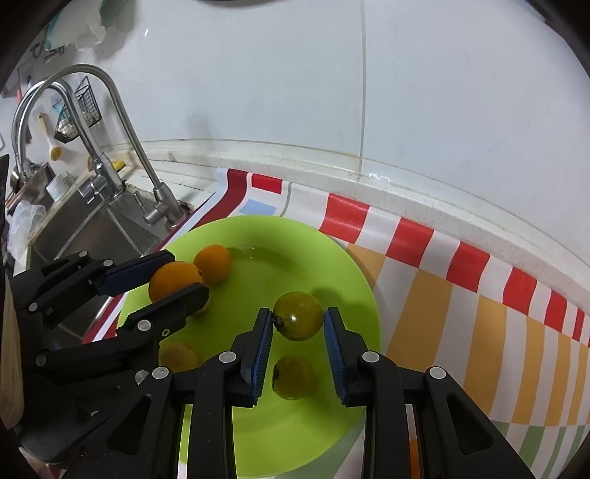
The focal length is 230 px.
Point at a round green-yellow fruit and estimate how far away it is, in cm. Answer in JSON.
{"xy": [298, 316], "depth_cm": 11.3}
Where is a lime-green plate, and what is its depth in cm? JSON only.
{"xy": [361, 279], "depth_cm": 16.1}
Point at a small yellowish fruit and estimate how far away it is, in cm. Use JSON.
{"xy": [179, 355], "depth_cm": 12.9}
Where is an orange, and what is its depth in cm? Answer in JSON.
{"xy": [173, 282], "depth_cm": 13.1}
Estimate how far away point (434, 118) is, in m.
0.13
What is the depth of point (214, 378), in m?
0.07
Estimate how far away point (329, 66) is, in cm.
13.5
